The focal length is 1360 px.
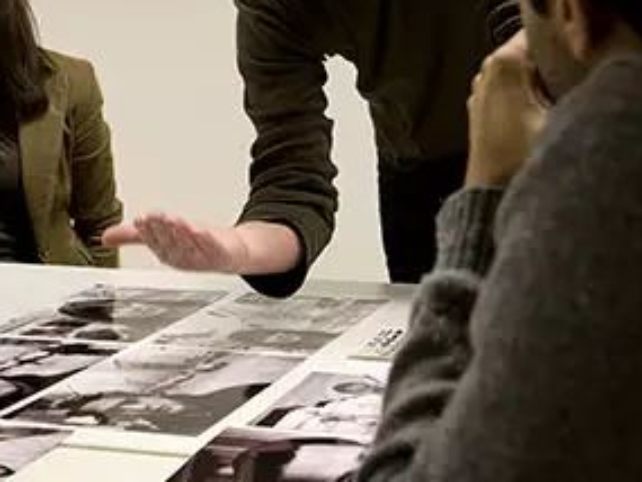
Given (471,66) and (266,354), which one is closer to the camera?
(266,354)

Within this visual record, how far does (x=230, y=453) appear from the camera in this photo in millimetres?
1226

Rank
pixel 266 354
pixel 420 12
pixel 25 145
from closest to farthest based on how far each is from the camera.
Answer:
pixel 266 354
pixel 420 12
pixel 25 145

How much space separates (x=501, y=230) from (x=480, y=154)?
146 mm

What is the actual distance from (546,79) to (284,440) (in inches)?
23.9

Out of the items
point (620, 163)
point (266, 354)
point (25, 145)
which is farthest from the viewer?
point (25, 145)

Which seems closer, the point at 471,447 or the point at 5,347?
the point at 471,447

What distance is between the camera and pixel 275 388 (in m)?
1.40

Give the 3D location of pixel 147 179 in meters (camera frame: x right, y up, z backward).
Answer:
(-0.43, 0.16, -3.41)

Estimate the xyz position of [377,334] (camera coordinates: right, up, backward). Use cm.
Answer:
(7, -11, -160)

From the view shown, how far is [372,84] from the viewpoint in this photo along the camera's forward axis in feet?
6.30

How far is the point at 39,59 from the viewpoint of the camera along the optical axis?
2.49 meters

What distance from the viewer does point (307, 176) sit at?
1.80m

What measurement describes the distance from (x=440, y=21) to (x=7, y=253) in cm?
99

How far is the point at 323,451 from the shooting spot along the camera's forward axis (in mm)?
1222

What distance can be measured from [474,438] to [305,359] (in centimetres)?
89

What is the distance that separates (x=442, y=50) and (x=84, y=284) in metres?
0.60

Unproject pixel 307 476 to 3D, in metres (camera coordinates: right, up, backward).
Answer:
(-0.01, -0.20, -1.17)

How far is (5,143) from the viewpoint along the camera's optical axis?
245cm

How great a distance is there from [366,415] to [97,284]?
73 centimetres

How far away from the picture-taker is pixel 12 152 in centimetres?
245

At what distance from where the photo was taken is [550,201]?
0.60 metres
